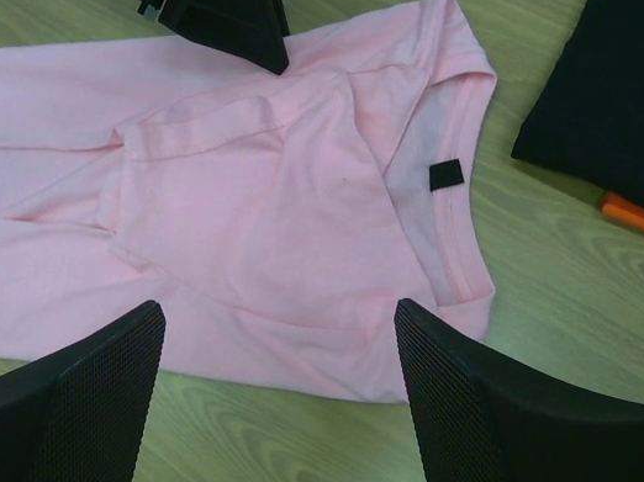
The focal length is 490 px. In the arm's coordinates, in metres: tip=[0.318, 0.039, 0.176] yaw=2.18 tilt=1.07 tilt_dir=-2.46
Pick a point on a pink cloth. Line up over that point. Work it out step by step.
Pink cloth: pixel (83, 180)
Where the gripper would land: (324, 328)
Gap right in the image: about -0.171 m
Gap up in the image: about 0.107 m
Image right, in the arm's axes = (cos(yaw), sin(yaw)) = (cos(2.18), sin(2.18)) = (-0.572, 0.820)
Image up, in the arm's axes = (-sin(yaw), cos(yaw)) = (-0.820, -0.572)
Move = gap right * image right + gap up * image up = -0.171 * (-0.572, 0.820) + 0.107 * (-0.820, -0.572) = (0.010, -0.201) m
Goal = tip + move = (0.318, 0.039) + (0.010, -0.201) = (0.328, -0.162) m
Length of the move = sqrt(0.010^2 + (-0.201)^2) = 0.201 m
Already lined up (within 0.02 m)? 0.201 >= 0.02, so no
